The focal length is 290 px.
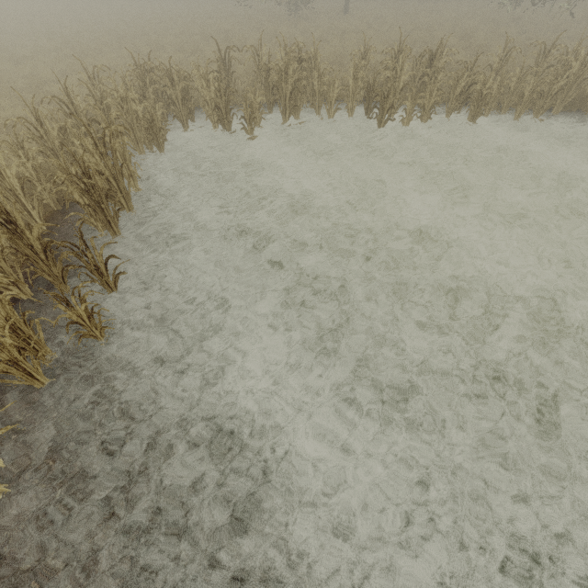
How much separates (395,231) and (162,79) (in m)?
8.66

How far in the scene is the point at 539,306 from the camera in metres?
5.15

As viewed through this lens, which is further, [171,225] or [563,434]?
[171,225]

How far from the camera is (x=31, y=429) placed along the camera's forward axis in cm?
370

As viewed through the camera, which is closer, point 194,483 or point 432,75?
point 194,483

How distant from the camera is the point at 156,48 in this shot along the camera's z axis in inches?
634

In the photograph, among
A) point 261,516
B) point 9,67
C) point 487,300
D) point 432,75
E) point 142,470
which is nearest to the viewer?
point 261,516

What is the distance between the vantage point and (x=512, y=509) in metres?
3.23

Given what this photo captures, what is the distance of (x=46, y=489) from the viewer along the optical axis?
3.29 meters

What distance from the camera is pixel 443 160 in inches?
336

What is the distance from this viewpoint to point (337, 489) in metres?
3.33

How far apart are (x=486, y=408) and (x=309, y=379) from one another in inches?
94.9

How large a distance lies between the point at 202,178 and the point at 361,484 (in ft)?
25.3

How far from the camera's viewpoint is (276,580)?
2838mm

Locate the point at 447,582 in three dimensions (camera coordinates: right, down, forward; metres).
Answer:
(1.49, 2.79, 2.84)

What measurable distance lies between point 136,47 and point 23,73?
19.0ft

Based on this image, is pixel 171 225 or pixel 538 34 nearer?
pixel 171 225

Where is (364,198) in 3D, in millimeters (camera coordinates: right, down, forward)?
(1763, -2385, 7375)

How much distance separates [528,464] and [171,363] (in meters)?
4.80

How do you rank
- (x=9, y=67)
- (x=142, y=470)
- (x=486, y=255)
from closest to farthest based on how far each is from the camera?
(x=142, y=470)
(x=486, y=255)
(x=9, y=67)

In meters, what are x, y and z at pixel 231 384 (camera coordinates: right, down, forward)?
(-0.88, 1.27, 4.13)

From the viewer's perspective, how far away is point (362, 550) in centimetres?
299

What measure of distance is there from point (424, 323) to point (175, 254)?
4837 mm
